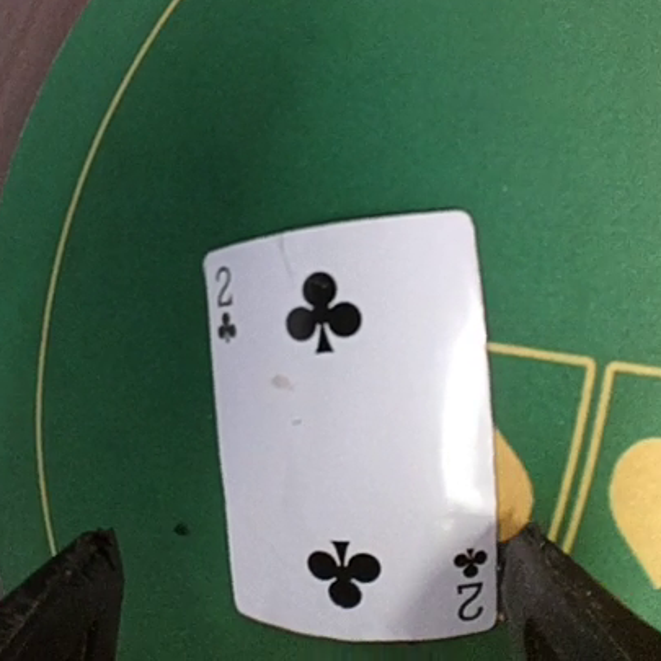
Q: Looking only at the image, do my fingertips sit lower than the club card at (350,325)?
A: Yes.
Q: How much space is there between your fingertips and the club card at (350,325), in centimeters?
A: 4.7 cm.
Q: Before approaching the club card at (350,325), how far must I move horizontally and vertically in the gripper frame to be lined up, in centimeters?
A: 0.7 cm to the right, 3.6 cm up.
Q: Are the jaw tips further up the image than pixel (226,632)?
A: Yes.
